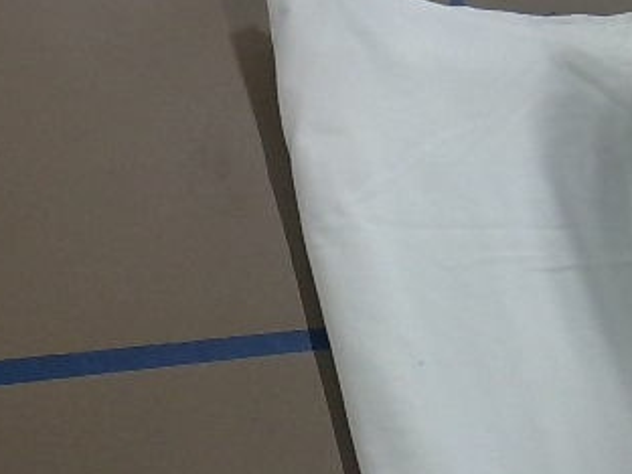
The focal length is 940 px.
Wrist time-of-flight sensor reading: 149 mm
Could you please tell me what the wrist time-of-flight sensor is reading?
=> The wrist time-of-flight sensor is reading 149 mm.
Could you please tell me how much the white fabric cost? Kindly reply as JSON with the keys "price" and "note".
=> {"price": null, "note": "The price of the white fabric can't be told from the photo."}
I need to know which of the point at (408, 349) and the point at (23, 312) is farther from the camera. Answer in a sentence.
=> In terms of distance to the camera, between the point at (408, 349) and the point at (23, 312) the larger belongs to the point at (408, 349).
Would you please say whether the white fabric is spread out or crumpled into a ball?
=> The white fabric is spread out.
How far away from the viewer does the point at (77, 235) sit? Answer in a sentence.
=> Looking through the camera, the point at (77, 235) is about 39.8 centimetres away.
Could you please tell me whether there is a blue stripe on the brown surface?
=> Yes, there is a blue stripe on the brown surface.
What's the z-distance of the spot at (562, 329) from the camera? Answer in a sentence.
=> From the lens, the spot at (562, 329) is about 50.7 centimetres away.
